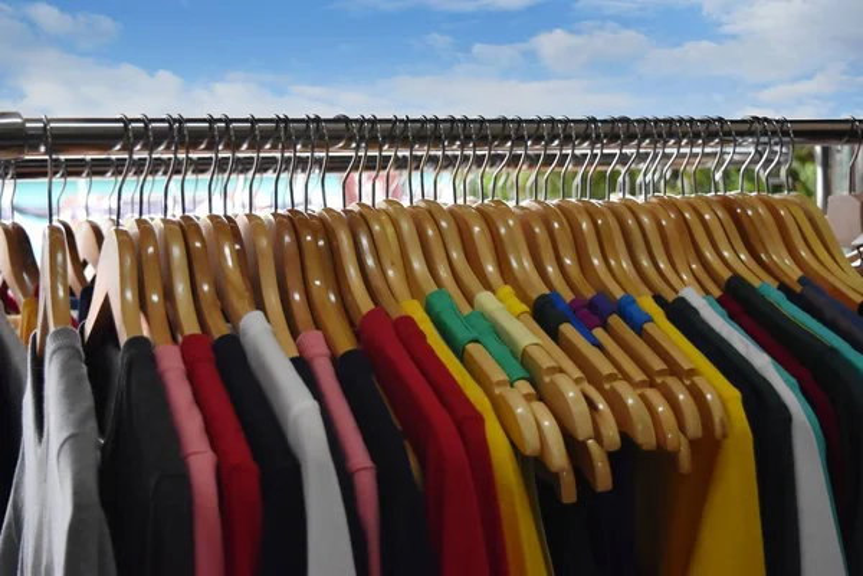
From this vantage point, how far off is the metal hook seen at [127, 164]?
It's about 1.27 m away.
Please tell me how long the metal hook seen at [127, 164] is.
0.09 m end to end.
